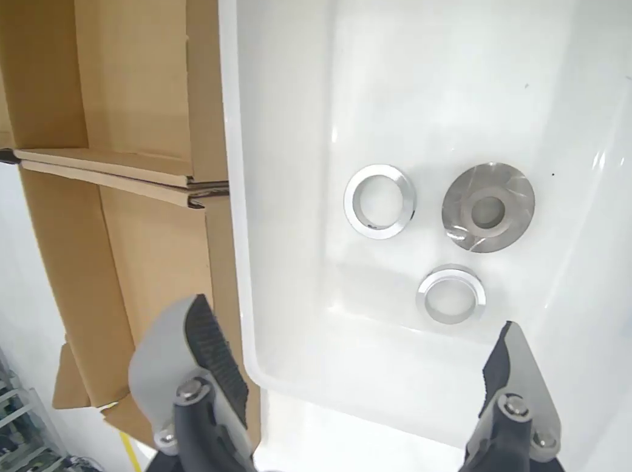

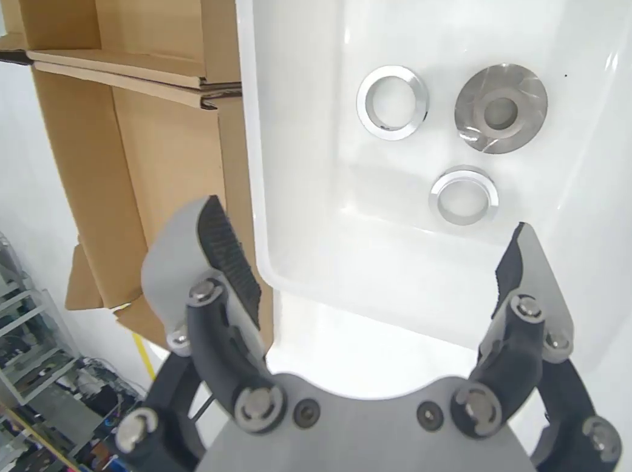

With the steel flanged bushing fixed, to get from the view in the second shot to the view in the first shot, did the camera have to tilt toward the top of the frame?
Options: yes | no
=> yes
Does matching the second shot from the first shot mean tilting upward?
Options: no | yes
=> no
